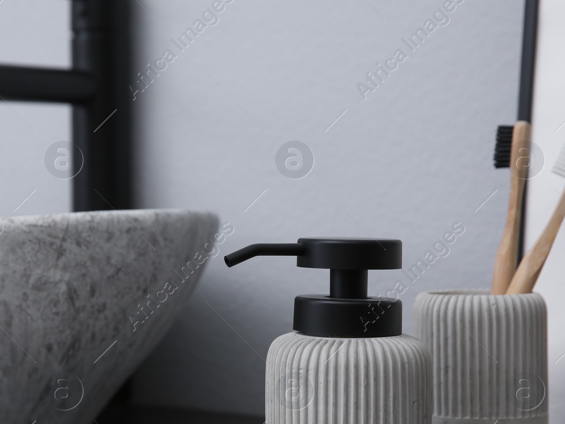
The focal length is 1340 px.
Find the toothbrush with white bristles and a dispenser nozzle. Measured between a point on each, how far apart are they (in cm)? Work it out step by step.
Toothbrush with white bristles: at (543, 245), depth ≈ 70.2 cm
Dispenser nozzle: at (264, 252), depth ≈ 64.0 cm
Offset in the image plane ≈ 15.1 cm
Depth offset = 70.2 - 64.0 = 6.2 cm
Straight-line distance = √(offset in the image plane² + depth offset²) = √(15.1² + 6.2²) = 16.3 cm
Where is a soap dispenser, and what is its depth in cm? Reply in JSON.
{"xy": [347, 390], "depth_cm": 61.7}
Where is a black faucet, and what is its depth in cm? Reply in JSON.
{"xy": [58, 85], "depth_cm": 86.6}
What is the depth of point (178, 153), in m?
0.93
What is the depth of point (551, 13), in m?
0.76
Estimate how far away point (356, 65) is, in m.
0.85
